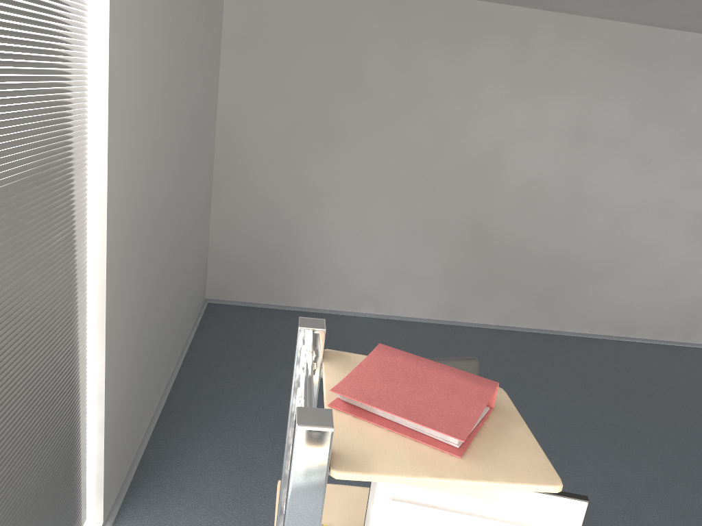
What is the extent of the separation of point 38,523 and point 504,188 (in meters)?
4.66

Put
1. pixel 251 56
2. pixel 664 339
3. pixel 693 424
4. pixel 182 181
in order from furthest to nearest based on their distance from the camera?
pixel 664 339 → pixel 251 56 → pixel 693 424 → pixel 182 181

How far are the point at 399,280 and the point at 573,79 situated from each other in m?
2.43

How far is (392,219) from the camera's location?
5.74m

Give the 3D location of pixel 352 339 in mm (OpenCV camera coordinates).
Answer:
(15, 683, 5430)

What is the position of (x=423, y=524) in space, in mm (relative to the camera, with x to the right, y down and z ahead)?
(175, 634, 1473)

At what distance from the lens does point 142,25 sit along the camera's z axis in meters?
2.71

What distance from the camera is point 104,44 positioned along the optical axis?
2270 millimetres

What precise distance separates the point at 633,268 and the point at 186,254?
434 cm

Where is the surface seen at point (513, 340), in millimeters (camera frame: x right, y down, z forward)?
(1576, 753, 5883)

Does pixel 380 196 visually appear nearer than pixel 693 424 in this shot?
No

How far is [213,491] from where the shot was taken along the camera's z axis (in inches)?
129

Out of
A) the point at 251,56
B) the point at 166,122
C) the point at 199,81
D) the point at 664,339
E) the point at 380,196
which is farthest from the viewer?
the point at 664,339

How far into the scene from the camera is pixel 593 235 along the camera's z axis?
594 cm

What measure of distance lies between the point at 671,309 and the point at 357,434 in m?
5.92

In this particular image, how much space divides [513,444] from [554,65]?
4.86 m

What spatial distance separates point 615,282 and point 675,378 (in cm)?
108

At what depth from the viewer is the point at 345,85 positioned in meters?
5.36

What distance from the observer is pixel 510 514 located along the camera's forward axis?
4.75 feet

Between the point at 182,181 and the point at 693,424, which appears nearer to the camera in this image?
the point at 182,181

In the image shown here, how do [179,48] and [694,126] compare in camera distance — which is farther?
[694,126]

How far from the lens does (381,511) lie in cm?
150

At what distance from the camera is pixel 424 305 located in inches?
237
